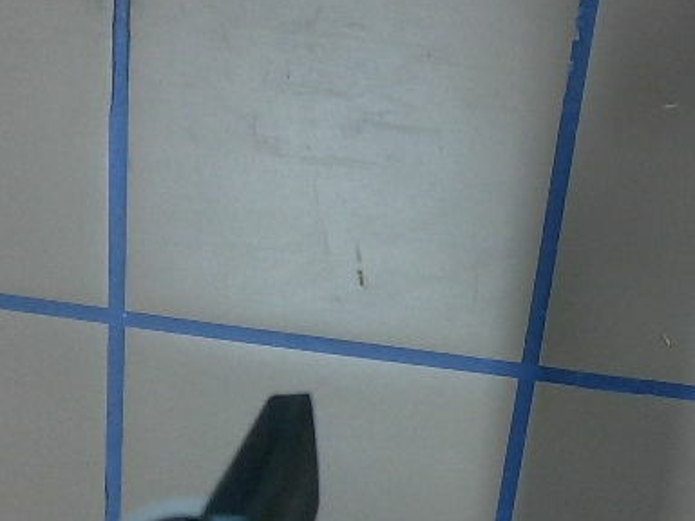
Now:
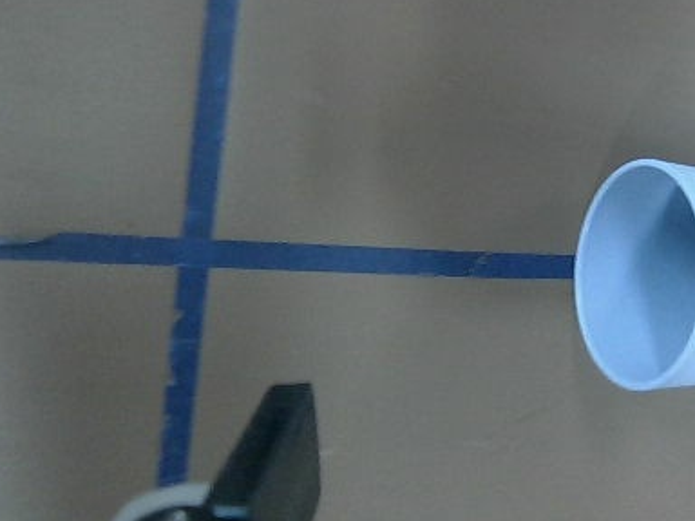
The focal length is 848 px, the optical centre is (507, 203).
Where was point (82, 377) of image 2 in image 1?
[523, 28]
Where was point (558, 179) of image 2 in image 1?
out of view
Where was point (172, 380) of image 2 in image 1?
[577, 37]
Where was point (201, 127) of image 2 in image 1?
out of view
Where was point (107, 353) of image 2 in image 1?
[539, 13]
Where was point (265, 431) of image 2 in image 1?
on the gripper
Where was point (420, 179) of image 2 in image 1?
out of view
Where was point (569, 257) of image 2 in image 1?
out of view
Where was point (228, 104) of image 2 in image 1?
out of view
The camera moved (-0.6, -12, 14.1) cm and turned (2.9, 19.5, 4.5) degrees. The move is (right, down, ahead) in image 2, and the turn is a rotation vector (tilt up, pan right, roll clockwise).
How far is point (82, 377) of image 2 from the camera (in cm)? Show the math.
Match in image 1: (523, 28)
Lens distortion: small
Corrected for the turn = (523, 28) rotated by (-2.9, -19.5, -4.5) degrees = (213, 75)
Shift in y = 75 − 377 = -302 px
Pixels from centre = 75 − 203 = -128 px
Depth = (focal length × move down − pixels from centre × move ahead) ÷ shift = (848 × (-12) − (-128) × 14.1) ÷ (-302) = (-10176 − (-1804.8)) ÷ (-302) = -8371.2 ÷ (-302) = 27.7 cm
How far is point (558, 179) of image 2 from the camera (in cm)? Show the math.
Match in image 1: out of view, so can't triangulate
Estimated depth ≈ 31.6 cm
